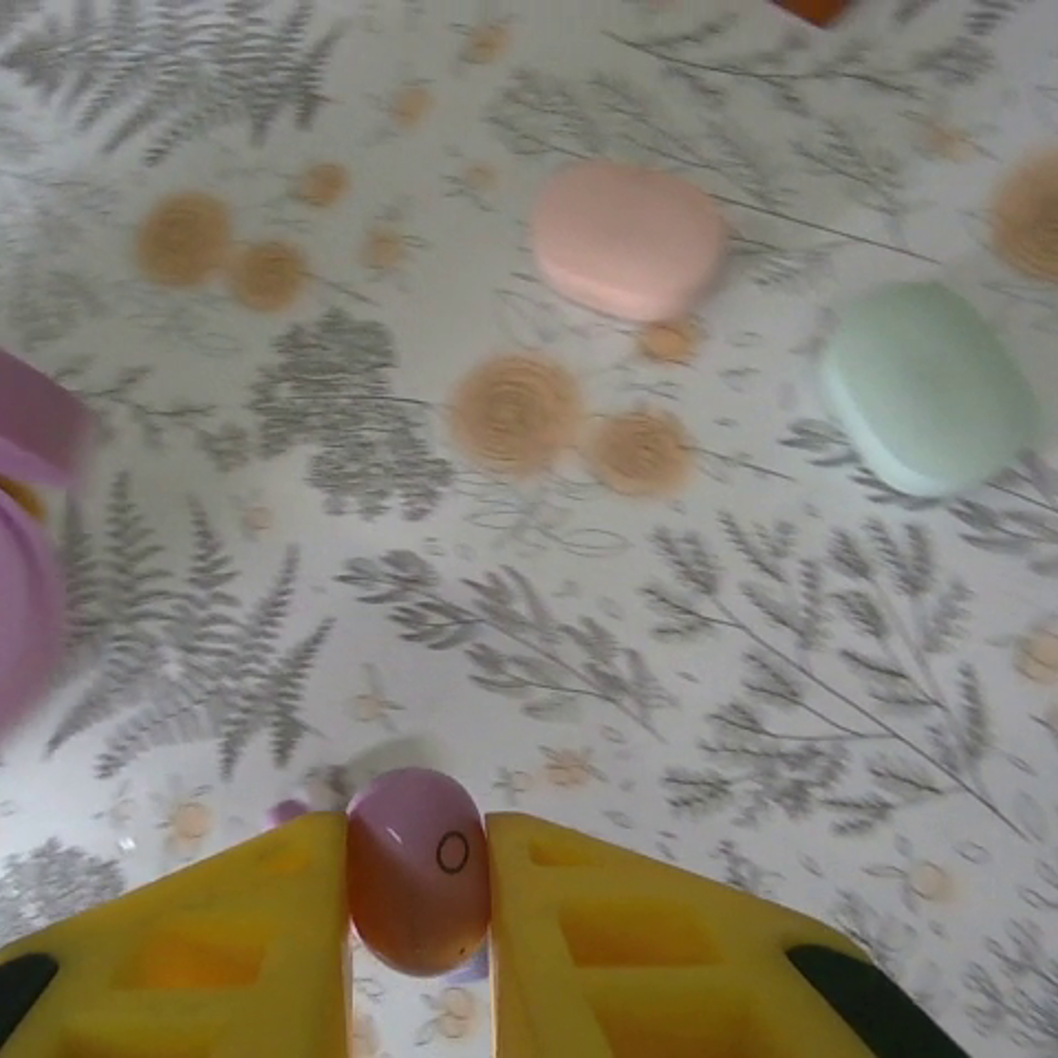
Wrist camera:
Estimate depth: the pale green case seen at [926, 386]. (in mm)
225 millimetres
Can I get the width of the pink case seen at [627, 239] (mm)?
59 millimetres
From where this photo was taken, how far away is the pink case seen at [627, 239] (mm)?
255 millimetres
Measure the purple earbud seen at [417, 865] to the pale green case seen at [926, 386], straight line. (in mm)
207 millimetres
